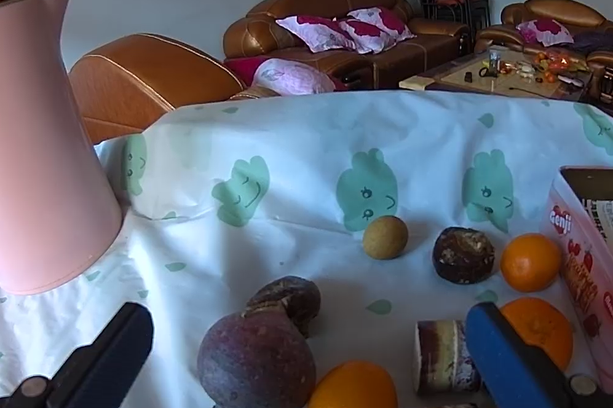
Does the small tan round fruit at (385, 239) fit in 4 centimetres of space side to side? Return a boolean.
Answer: true
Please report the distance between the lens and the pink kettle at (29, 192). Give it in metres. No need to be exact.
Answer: I'd say 0.21 metres.
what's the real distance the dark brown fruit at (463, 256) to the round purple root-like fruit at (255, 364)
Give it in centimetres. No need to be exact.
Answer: Somewhere around 13 centimetres.
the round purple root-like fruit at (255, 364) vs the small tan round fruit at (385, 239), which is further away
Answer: The small tan round fruit is further.
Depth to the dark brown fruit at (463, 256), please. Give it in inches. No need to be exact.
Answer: The dark brown fruit at (463, 256) sits about 8 inches away.
